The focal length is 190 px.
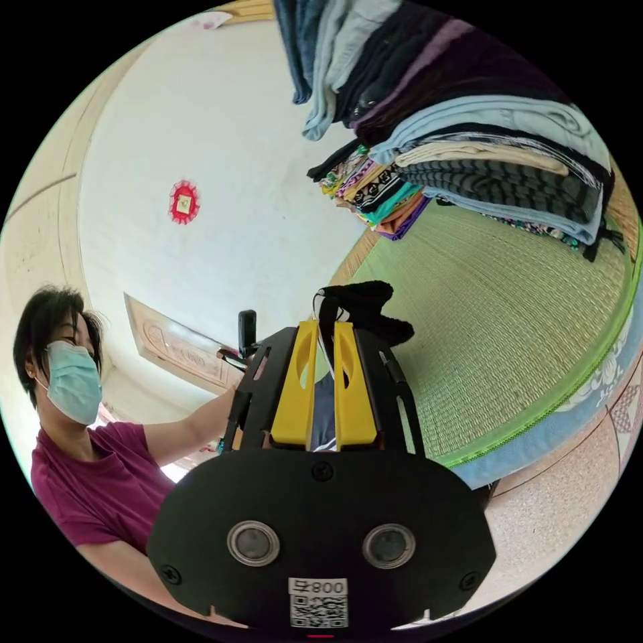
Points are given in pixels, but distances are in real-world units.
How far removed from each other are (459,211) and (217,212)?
1.37 metres

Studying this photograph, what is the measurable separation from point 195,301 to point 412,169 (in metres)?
1.80

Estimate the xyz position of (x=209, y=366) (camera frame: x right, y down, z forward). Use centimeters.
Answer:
(-148.3, 53.7, 213.9)

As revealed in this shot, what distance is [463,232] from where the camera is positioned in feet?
1.16

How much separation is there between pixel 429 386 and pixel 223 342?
6.256ft

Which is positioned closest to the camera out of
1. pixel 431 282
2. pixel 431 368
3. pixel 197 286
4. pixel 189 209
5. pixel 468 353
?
pixel 468 353

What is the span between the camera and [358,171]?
1.694ft

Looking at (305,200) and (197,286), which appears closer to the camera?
(305,200)

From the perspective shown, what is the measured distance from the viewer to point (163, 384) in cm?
244.8

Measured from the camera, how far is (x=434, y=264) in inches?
16.75

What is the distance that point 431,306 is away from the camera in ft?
1.27

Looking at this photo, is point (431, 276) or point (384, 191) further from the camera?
point (384, 191)

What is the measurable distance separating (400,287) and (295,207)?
0.90 m

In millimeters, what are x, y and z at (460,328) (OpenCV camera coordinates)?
(251, 6, 293)

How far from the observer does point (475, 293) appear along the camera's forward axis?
28.4 cm

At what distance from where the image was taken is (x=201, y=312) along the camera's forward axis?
5.062ft

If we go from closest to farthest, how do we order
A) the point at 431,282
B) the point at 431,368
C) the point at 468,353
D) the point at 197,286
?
1. the point at 468,353
2. the point at 431,368
3. the point at 431,282
4. the point at 197,286

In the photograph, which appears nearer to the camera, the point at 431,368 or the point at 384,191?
the point at 431,368

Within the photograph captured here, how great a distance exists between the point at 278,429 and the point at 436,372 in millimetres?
338

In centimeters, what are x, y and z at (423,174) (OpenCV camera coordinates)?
(23.7, -35.9, 32.3)

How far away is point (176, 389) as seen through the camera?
8.173ft

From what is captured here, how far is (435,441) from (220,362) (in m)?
2.30

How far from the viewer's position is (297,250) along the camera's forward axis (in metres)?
1.21
